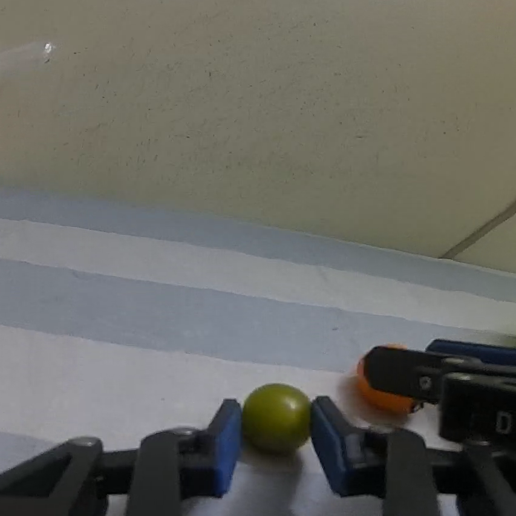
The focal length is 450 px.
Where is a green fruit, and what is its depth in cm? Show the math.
Position in the image: (276, 412)
Edges: (274, 452), (277, 383)
Size in the image = √((277 − 274)² + (452 − 383)²) = 69 px
Physical size ≈ 2.5 cm
Depth = focal length × physical size ÷ size in the image = 450 × 2.5 ÷ 69 = 16.3 cm
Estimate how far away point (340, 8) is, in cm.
27.5
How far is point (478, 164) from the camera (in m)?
0.36
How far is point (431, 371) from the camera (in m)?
0.15
